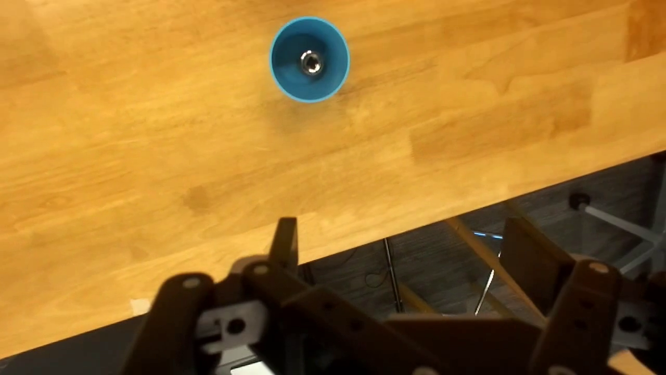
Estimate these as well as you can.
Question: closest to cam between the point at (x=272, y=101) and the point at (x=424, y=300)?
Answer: point at (x=272, y=101)

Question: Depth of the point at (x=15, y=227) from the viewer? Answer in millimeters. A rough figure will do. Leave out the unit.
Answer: 439

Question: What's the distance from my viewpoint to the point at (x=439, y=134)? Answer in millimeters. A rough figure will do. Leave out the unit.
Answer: 502

